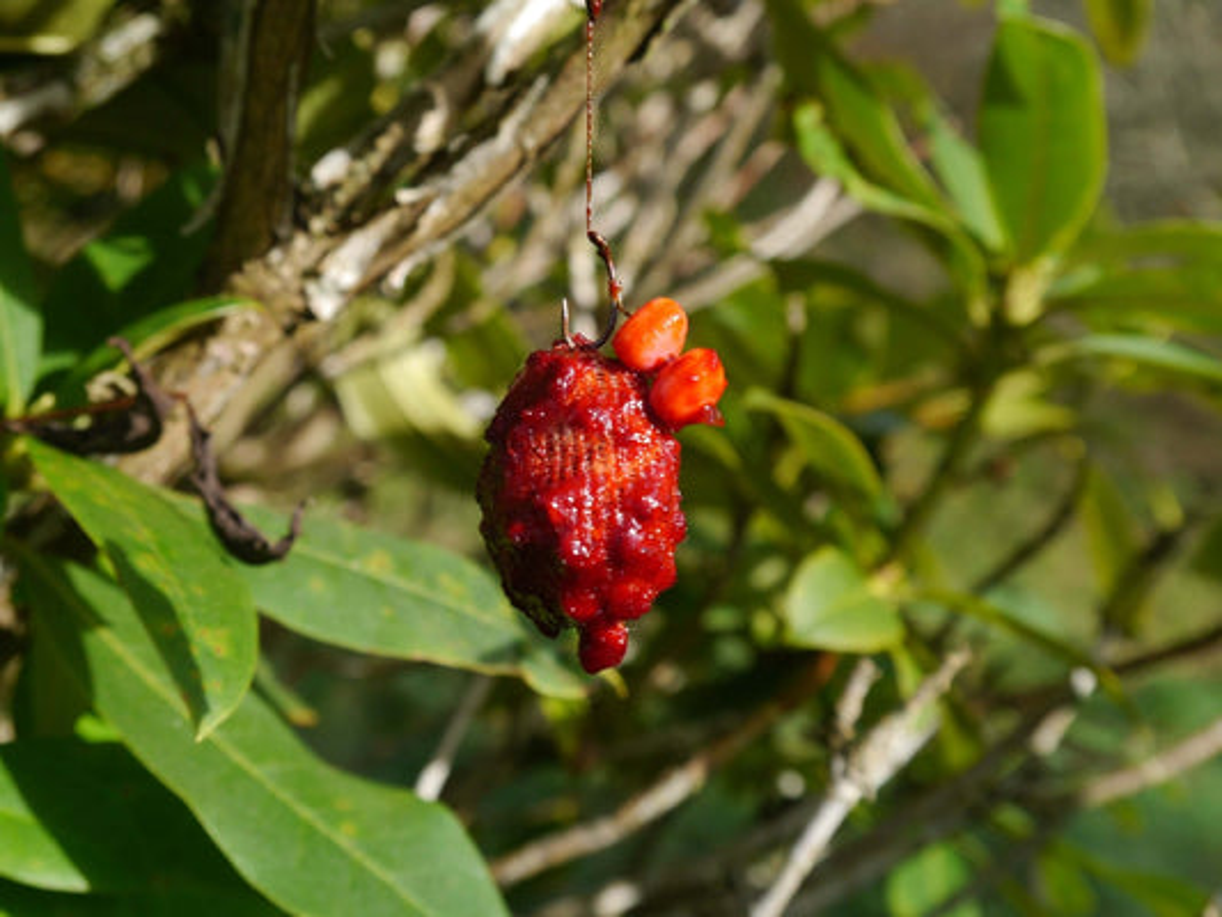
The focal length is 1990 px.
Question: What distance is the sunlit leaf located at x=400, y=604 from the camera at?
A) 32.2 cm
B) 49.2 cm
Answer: B

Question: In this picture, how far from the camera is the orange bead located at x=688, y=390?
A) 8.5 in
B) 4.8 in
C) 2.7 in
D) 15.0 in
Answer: D

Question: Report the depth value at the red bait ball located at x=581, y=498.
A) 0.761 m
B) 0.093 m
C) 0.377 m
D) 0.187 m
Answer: C

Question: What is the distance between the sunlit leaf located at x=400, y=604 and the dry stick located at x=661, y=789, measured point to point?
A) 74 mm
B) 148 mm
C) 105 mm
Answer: B

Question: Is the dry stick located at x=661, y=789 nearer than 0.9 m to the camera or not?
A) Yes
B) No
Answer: A

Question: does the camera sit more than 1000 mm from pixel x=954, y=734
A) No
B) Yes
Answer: A

